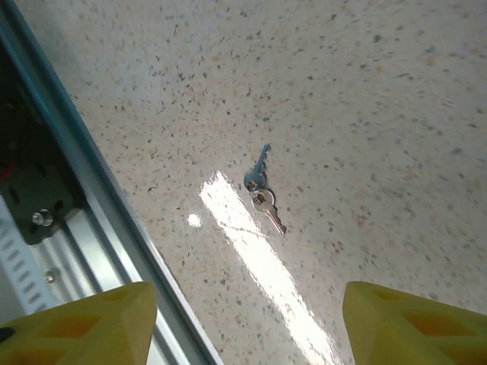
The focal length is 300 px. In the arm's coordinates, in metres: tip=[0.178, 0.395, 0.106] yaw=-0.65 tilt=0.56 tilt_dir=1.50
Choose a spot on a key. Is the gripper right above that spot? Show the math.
Key: at (268, 211)
Going straight down, the gripper lands at: (298, 243)
Error right in the picture ≈ -0.017 m
Error up in the picture ≈ 0.019 m
Picture right, in the arm's axes = (cos(yaw), sin(yaw)) = (cos(-0.65), sin(-0.65)) = (0.796, -0.605)
Picture up, in the arm's axes = (-sin(yaw), cos(yaw)) = (0.605, 0.796)
Move = error right · picture right + error up · picture up = -0.017 · (0.796, -0.605) + 0.019 · (0.605, 0.796) = (-0.002, 0.025) m
Target = tip + move = (0.178, 0.395) + (-0.002, 0.025) = (0.176, 0.420) m
Length of the move = √((-0.002)² + 0.025²) = 0.025 m
Lined up (within 0.02 m)? 0.025 ≥ 0.02, so no
